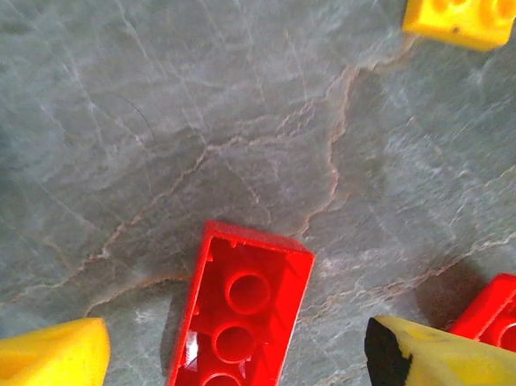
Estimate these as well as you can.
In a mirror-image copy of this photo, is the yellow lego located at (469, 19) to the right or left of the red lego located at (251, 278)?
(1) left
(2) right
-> 1
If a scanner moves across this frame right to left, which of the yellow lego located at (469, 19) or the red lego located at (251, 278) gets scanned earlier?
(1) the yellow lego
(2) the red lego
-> 1
